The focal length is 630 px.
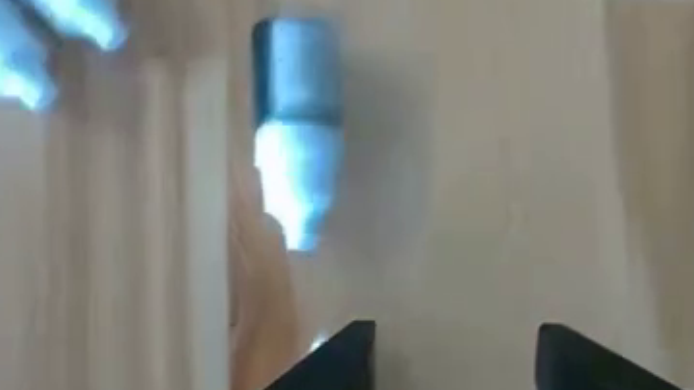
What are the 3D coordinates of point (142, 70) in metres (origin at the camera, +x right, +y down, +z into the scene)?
(-0.046, -0.028, 0.150)

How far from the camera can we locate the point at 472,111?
15.2 cm

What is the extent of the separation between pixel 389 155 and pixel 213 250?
4.5 cm

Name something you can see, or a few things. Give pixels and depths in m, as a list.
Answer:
- dark bottle (294, 116): 0.133 m

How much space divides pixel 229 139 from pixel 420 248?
50 mm

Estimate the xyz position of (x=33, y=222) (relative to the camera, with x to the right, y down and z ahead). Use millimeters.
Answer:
(-67, 6, 141)

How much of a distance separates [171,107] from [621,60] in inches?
4.36

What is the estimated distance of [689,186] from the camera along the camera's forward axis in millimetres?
150

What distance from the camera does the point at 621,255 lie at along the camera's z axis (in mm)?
146

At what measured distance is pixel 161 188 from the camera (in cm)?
14.4

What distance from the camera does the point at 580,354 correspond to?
0.087 metres

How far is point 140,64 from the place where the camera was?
15.0cm

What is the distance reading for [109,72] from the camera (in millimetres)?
149

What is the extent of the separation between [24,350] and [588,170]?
0.133 m

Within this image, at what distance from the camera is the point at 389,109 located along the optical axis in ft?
0.494
